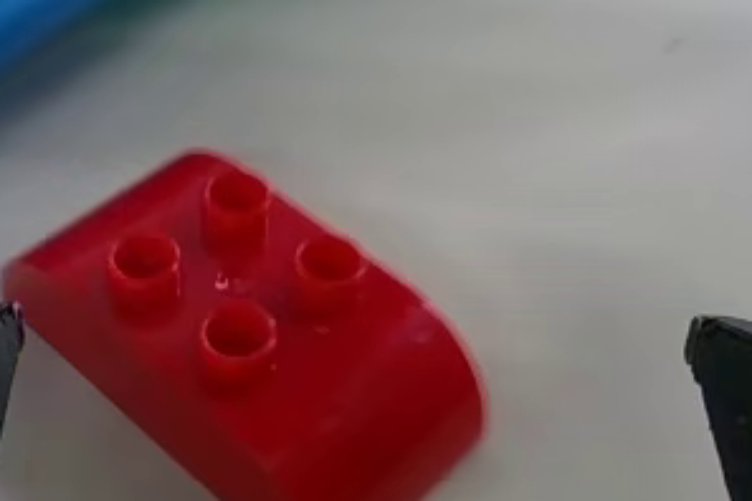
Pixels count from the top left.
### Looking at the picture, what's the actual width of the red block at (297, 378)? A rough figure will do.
About 3 cm

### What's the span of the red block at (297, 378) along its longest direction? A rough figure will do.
About 6 cm

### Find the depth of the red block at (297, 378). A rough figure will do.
About 12 cm

